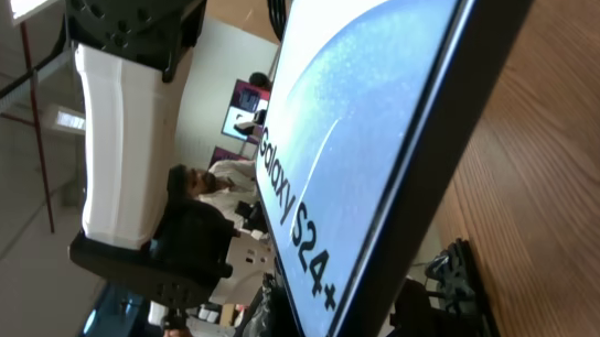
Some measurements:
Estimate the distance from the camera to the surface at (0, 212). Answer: about 3.449m
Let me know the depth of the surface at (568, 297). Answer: about 0.379m
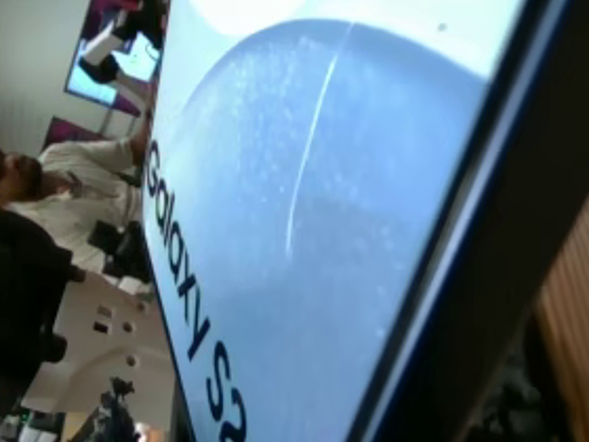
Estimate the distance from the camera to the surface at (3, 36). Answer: about 3.431m
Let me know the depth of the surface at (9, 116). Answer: about 3.533m
